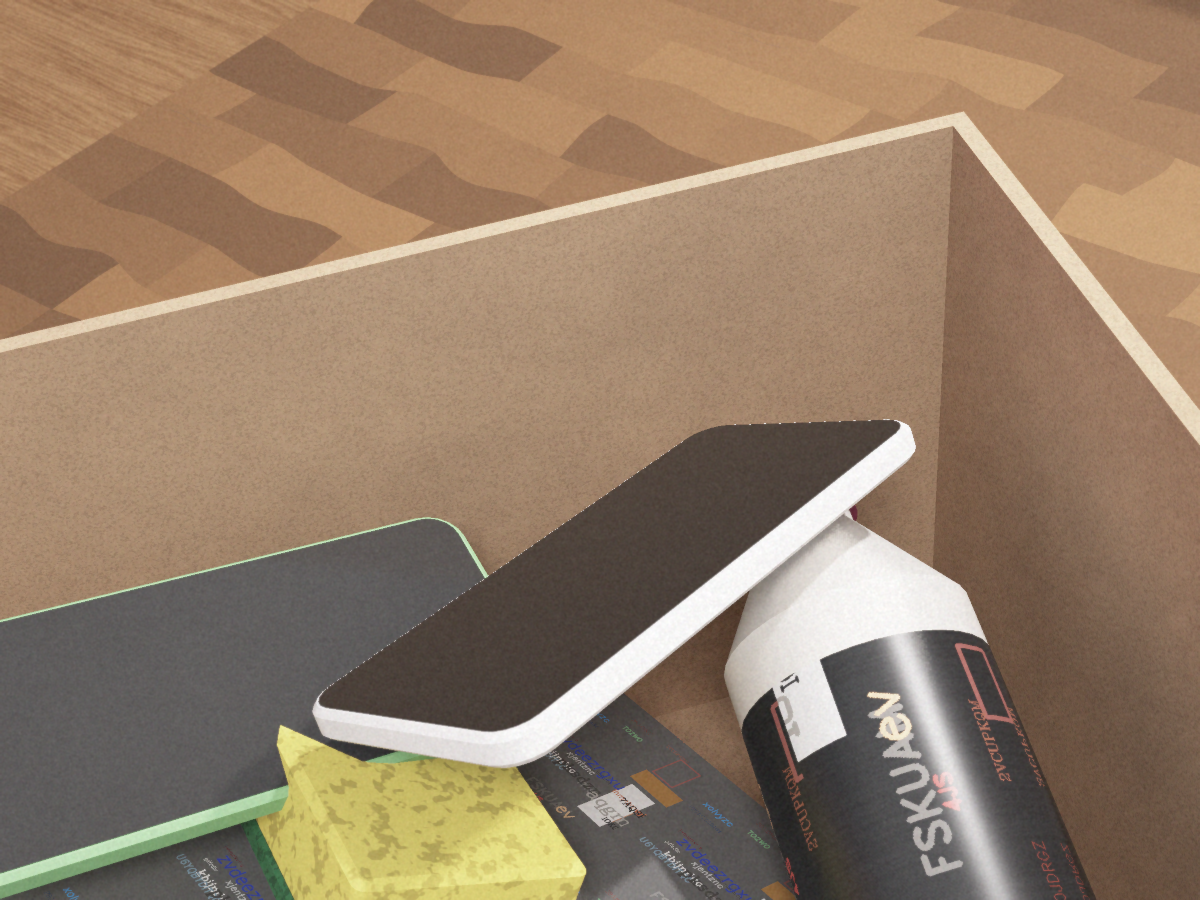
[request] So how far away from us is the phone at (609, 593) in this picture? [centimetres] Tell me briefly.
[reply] Its depth is about 39.9cm.
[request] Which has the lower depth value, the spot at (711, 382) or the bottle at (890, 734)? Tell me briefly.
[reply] Should be the bottle at (890, 734).
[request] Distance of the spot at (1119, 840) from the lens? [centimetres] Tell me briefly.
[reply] The camera is 49.1cm from the spot at (1119, 840).
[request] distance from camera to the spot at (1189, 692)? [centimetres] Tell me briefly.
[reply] About 42.1cm from the camera.
